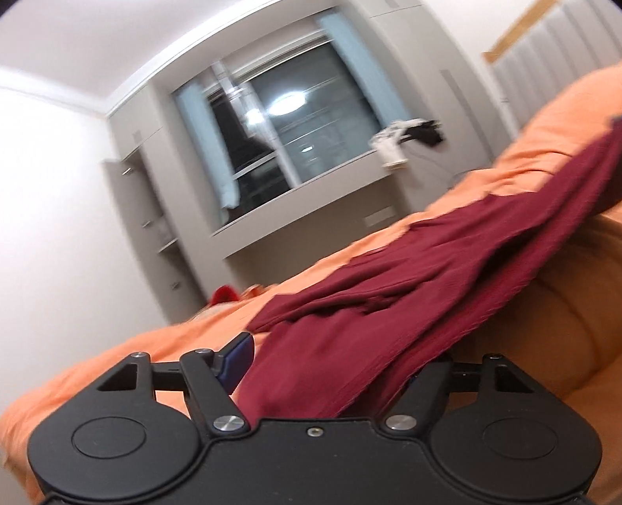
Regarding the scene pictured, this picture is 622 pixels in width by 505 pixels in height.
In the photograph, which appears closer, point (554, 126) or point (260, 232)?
point (554, 126)

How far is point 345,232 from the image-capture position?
2515mm

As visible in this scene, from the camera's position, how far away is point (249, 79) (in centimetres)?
262.2

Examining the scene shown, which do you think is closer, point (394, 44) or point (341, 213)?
point (394, 44)

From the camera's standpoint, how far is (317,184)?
1.997 m

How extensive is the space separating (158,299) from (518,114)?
2746 mm

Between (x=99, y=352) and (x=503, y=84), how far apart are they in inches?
112.21

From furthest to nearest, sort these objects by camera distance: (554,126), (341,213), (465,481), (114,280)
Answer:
(341,213) > (114,280) > (554,126) > (465,481)

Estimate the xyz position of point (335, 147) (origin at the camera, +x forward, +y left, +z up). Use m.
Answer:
(2.785, -0.231, 1.040)

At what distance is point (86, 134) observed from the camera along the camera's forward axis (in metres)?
1.833

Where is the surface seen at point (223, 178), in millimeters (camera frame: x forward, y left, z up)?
(2438, 755, 648)

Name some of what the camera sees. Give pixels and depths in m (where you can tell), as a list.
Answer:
- orange bed cover (122, 348): 0.612 m
- dark red garment (411, 296)

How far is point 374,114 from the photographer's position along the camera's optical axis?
2717 mm

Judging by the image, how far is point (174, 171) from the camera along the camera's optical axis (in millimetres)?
2127

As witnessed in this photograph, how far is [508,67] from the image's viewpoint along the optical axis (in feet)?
3.629

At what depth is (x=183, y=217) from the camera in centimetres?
215.1

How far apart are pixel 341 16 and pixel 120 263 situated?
2.947 m

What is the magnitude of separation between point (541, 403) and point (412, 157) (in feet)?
6.746
